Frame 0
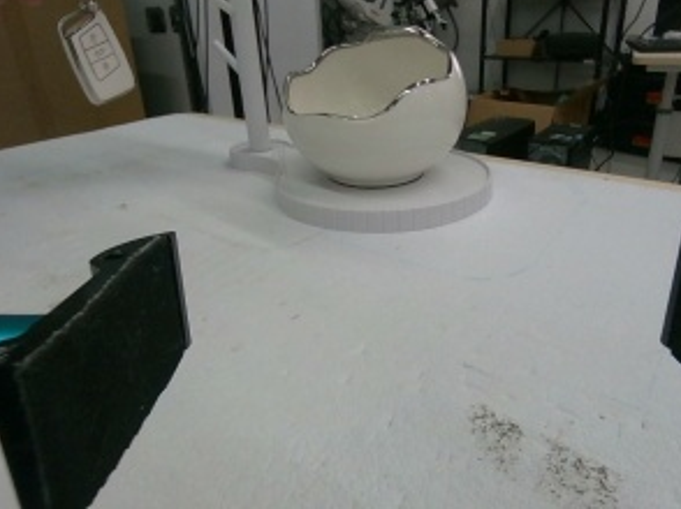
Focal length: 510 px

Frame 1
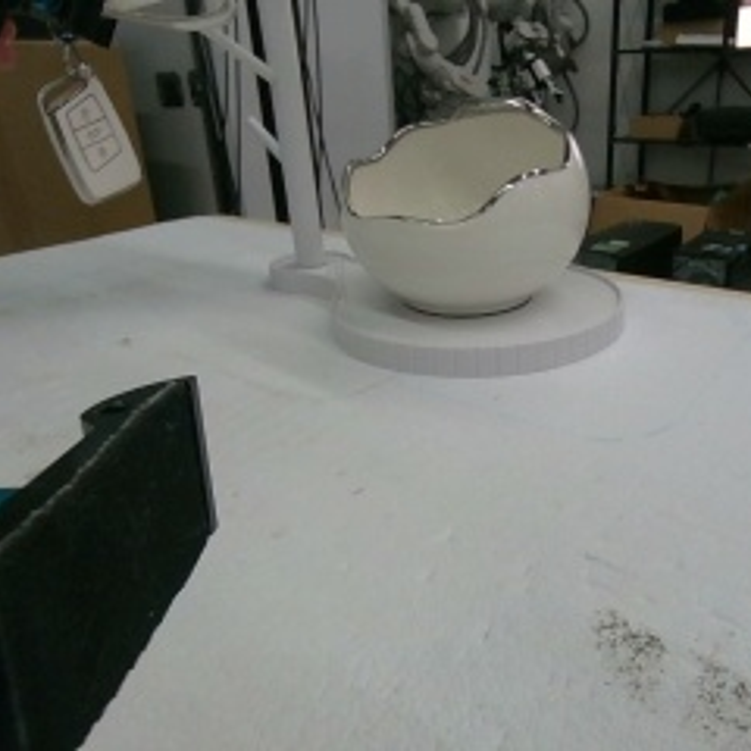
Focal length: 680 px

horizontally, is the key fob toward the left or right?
Left.

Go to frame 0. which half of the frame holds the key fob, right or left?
Left.

